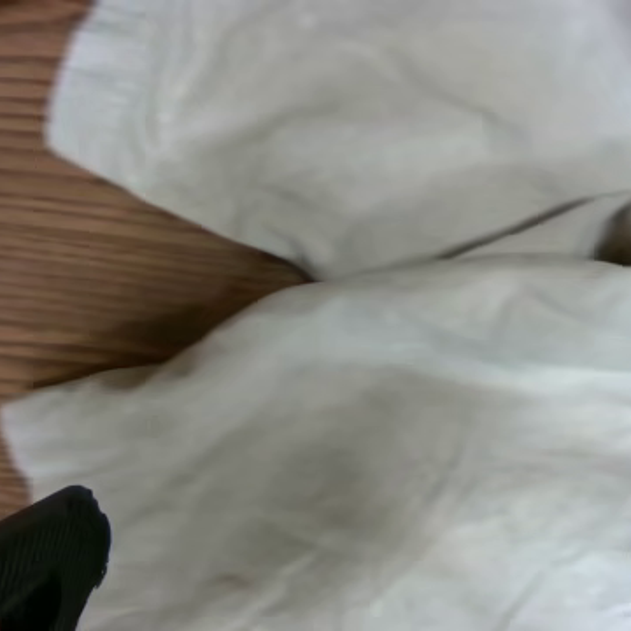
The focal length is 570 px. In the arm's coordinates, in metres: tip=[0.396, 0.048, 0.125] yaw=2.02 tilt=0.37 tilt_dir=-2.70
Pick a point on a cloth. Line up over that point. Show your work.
Cloth: at (475, 404)
Going straight down, the gripper lands at: (368, 372)
Offset right in the image ≈ 0.044 m
Offset up in the image ≈ -0.012 m
Image right, in the arm's axes = (cos(yaw), sin(yaw)) = (cos(2.02), sin(2.02)) = (-0.434, 0.901)
Image up, in the arm's axes = (-sin(yaw), cos(yaw)) = (-0.901, -0.434)
Move = offset right · image right + offset up · image up = 0.044 · (-0.434, 0.901) + (-0.012) · (-0.901, -0.434) = (-0.008, 0.045) m
New position = tip + move = (0.396, 0.048) + (-0.008, 0.045) = (0.388, 0.093) m
Distance to move = √((-0.008)² + 0.045²) = 0.046 m
Lined up already (within 0.02 m)? 0.046 ≥ 0.02, so no
